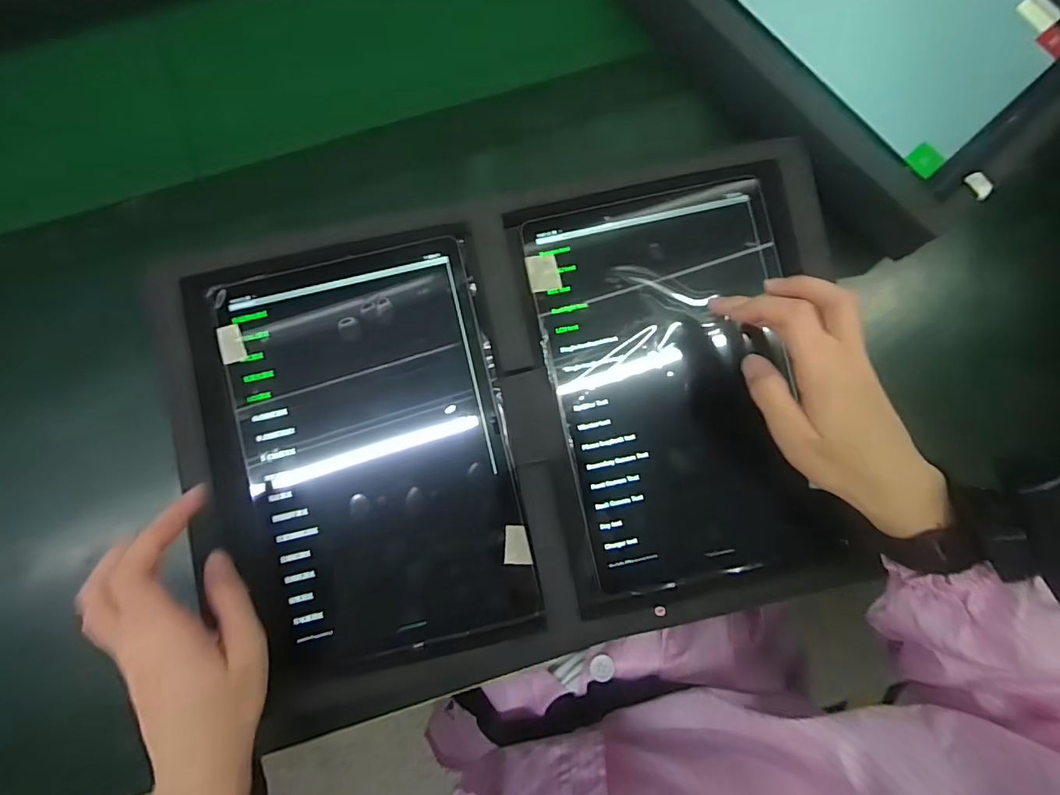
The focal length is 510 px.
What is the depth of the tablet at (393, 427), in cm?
33.6
